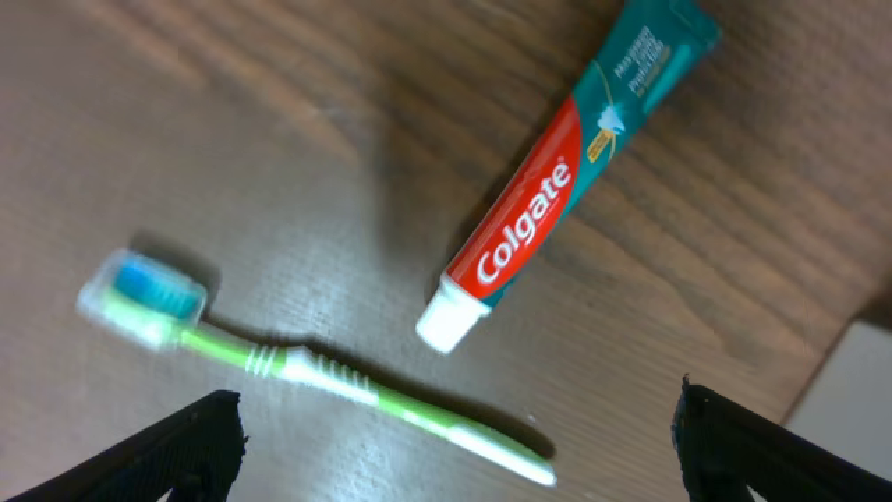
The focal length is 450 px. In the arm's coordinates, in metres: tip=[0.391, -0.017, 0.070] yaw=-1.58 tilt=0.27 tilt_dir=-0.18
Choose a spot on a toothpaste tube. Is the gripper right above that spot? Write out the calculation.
Toothpaste tube: at (664, 34)
Where the gripper would land: (438, 315)
Gap right in the picture ≈ 0.074 m
Gap up in the picture ≈ 0.095 m
Picture right, in the arm's axes = (cos(yaw), sin(yaw)) = (cos(-1.58), sin(-1.58)) = (-0.009, -1.000)
Picture up, in the arm's axes = (-sin(yaw), cos(yaw)) = (1.000, -0.009)
Move = gap right × picture right + gap up × picture up = 0.074 × (-0.009, -1.000) + 0.095 × (1.000, -0.009) = (0.094, -0.075) m
Goal = tip + move = (0.391, -0.017) + (0.094, -0.075) = (0.485, -0.092) m
Distance to move = √(0.094² + (-0.075)²) = 0.120 m
Lined up (within 0.02 m)? 0.120 ≥ 0.02, so no
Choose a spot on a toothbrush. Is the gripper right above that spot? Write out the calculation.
Toothbrush: at (141, 297)
Where the gripper would land: (438, 315)
Gap right in the picture ≈ -0.107 m
Gap up in the picture ≈ 0.003 m
Picture right, in the arm's axes = (cos(yaw), sin(yaw)) = (cos(-1.58), sin(-1.58)) = (-0.009, -1.000)
Picture up, in the arm's axes = (-sin(yaw), cos(yaw)) = (1.000, -0.009)
Move = gap right × picture right + gap up × picture up = -0.107 × (-0.009, -1.000) + 0.003 × (1.000, -0.009) = (0.004, 0.107) m
Goal = tip + move = (0.391, -0.017) + (0.004, 0.107) = (0.395, 0.090) m
Distance to move = √(0.004² + 0.107²) = 0.107 m
Lined up (within 0.02 m)? 0.107 ≥ 0.02, so no
